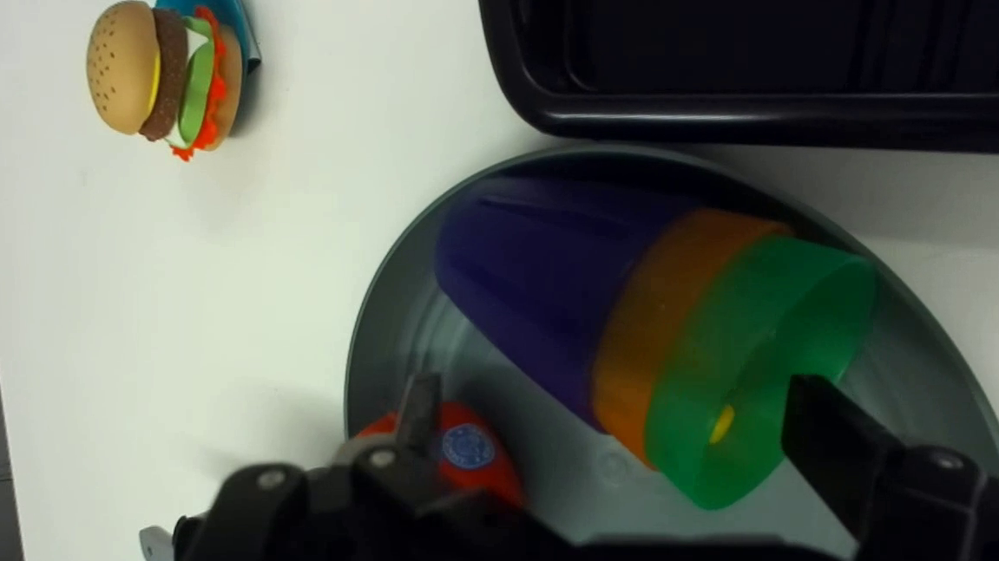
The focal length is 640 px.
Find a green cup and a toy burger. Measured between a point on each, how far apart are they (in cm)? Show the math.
Green cup: pixel (779, 319), depth ≈ 15.0 cm
Toy burger: pixel (166, 57), depth ≈ 31.5 cm
Gap in the image plane ≈ 26.1 cm
Depth gap = 31.5 - 15.0 = 16.5 cm
Distance = √(gap in the image plane² + depth gap²) = √(26.1² + 16.5²) = 30.9 cm
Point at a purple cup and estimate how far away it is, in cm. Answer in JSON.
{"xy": [543, 239], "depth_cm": 19.4}
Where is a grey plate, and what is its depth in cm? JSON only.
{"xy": [598, 497], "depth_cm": 26.1}
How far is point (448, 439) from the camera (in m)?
0.253
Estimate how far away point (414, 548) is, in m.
0.099
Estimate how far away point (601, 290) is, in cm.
17.4
